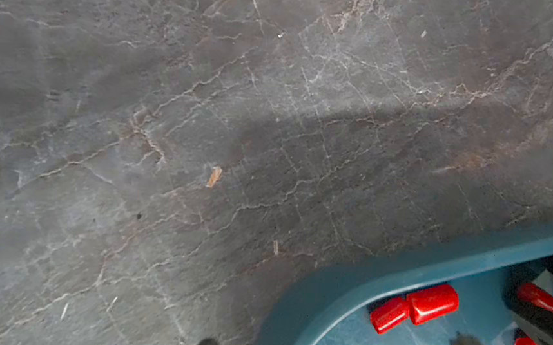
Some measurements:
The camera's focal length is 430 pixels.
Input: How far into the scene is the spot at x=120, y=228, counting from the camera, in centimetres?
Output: 17.9 centimetres
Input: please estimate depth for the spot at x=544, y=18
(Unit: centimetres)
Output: 22.0 centimetres
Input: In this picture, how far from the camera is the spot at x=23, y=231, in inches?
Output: 6.8 inches
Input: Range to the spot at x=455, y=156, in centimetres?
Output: 21.0 centimetres
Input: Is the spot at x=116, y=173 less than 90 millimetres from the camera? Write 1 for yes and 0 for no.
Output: 0
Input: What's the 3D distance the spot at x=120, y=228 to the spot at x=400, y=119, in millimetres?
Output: 129 millimetres
